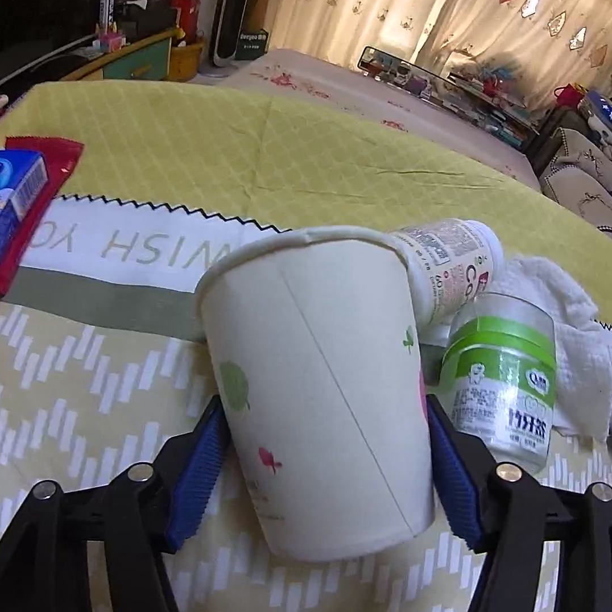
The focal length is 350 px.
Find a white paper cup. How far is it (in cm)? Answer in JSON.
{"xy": [322, 376], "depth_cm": 8.3}
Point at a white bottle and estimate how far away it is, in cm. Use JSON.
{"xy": [453, 268], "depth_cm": 13.2}
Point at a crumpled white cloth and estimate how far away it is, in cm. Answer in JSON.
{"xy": [561, 319], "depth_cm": 17.1}
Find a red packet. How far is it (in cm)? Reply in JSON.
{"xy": [55, 160], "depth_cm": 15.2}
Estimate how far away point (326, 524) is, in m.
0.080
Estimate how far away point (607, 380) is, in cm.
14.9
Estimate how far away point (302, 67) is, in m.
1.683
